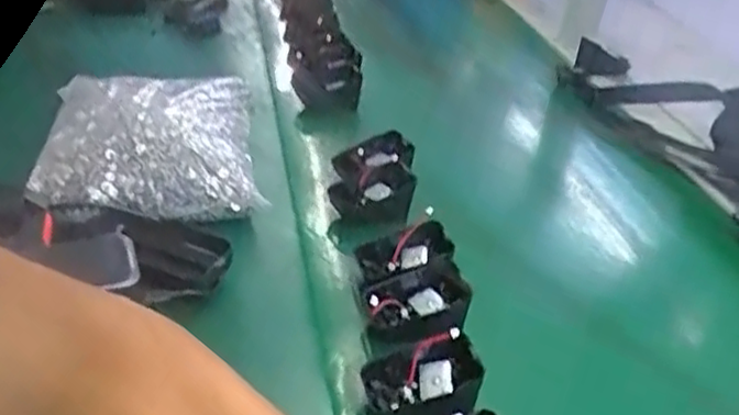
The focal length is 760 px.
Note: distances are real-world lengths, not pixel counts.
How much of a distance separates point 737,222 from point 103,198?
0.529 meters

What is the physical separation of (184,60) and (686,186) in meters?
0.619

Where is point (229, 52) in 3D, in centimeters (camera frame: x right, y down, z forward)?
(-17.2, -19.1, 93.5)

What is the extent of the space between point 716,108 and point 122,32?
0.744m

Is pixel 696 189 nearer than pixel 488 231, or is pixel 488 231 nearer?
pixel 696 189

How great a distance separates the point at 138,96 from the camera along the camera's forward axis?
2.269ft

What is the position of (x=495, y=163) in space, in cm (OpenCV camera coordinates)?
(15.2, -5.4, 92.0)

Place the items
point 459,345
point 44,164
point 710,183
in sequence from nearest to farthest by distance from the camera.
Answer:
1. point 459,345
2. point 44,164
3. point 710,183

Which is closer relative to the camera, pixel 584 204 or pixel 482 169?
pixel 584 204

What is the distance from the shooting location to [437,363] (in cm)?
46.3

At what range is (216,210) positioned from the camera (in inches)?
23.03

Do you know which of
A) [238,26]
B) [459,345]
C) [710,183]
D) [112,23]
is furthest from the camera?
[112,23]

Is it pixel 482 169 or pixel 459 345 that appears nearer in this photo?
pixel 459 345

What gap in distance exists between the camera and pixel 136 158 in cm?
58.1

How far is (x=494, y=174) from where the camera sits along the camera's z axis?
3.038 feet

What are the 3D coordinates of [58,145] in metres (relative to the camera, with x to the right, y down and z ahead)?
(-0.238, -0.048, 0.585)

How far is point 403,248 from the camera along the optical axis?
0.575 meters

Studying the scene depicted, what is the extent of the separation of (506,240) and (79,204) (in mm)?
557

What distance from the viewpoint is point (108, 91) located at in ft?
2.312

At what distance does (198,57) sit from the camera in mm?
969

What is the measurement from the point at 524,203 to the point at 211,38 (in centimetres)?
43.2

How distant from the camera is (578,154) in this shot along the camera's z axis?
785 mm

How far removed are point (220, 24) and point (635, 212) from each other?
52.8 centimetres
